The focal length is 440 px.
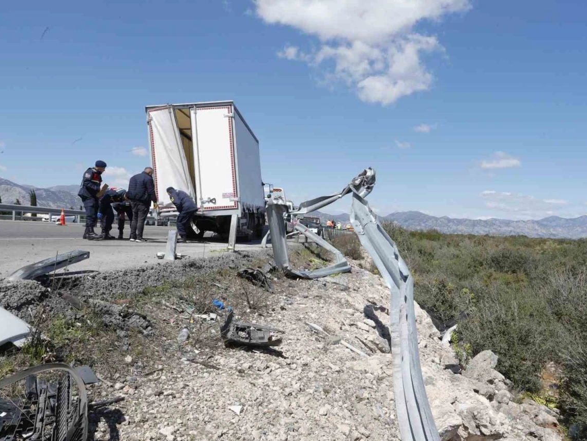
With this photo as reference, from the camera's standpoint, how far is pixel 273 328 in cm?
511

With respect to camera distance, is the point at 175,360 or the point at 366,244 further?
the point at 366,244

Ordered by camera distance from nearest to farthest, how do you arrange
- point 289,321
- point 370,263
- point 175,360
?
point 175,360 < point 289,321 < point 370,263

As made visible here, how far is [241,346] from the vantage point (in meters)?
4.66

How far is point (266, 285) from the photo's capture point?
7069 mm

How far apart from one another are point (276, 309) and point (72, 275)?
271 centimetres

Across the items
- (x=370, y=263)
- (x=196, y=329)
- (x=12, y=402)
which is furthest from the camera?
(x=370, y=263)

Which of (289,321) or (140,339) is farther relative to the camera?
(289,321)

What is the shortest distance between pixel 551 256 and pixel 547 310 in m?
10.5

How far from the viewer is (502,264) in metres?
17.2

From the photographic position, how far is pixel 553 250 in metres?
22.1

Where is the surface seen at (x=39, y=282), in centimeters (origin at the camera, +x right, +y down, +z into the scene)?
(-245, 60, 417)

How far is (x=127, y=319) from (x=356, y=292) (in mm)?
5189

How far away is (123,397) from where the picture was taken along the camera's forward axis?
10.6 feet

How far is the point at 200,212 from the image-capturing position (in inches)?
468

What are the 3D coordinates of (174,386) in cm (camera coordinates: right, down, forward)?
(-99, 137, 361)

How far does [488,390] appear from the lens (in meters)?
5.28

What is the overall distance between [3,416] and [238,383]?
1838 mm

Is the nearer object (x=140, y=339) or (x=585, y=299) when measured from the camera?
(x=140, y=339)

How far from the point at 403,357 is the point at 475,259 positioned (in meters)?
15.9

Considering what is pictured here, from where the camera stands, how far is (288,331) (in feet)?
18.0

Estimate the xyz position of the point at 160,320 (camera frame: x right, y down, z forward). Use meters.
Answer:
(-1.43, 1.08, 4.68)

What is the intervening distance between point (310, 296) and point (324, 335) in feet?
5.55
